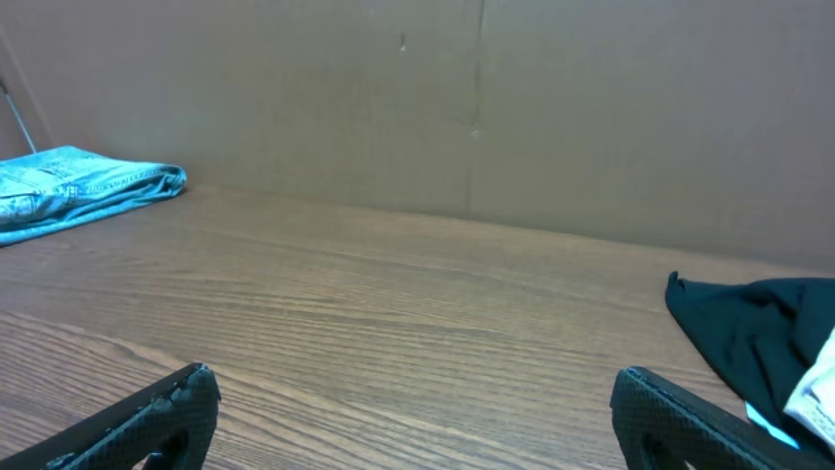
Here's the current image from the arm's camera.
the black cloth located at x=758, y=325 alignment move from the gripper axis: Right by 322 millimetres, down by 171 millimetres
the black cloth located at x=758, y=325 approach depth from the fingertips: 253 millimetres
